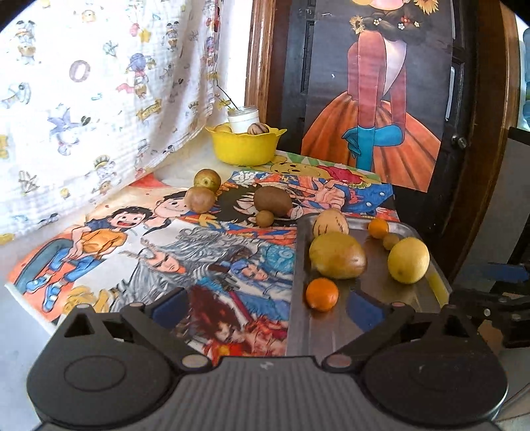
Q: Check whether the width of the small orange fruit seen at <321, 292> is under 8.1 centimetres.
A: yes
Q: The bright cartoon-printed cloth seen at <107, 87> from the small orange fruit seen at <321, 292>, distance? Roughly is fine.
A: 40 centimetres
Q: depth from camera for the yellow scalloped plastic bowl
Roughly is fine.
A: 59 centimetres
